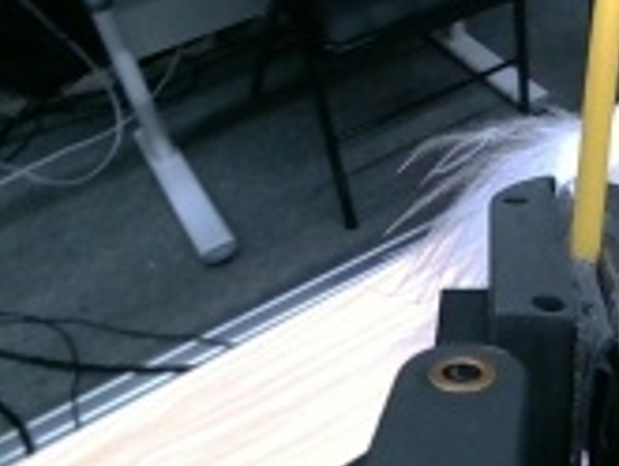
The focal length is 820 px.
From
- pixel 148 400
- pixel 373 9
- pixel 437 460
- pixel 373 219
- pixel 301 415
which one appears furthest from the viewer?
pixel 373 219

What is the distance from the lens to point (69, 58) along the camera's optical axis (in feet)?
6.88

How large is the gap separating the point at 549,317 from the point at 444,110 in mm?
1797

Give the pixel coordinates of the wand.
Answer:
(609,39)

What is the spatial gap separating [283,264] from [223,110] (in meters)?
0.58

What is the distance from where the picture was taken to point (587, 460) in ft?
0.28

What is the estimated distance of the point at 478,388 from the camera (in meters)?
0.07

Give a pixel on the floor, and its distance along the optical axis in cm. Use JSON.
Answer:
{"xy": [76, 189], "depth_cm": 190.4}

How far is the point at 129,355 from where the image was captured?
1500 millimetres

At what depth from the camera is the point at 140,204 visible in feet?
5.94

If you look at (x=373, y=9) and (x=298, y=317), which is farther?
(x=373, y=9)

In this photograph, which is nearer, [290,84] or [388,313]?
[388,313]

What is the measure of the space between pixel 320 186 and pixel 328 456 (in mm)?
1256

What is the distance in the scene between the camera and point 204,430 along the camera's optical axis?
53.4 cm

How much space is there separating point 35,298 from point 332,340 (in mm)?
1213

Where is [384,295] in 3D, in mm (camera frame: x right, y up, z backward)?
(54, -44, -581)

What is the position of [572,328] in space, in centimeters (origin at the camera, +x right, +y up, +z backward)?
(2.6, -1.0, -7.9)

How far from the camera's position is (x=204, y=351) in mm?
1462

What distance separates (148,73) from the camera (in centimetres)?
212.8
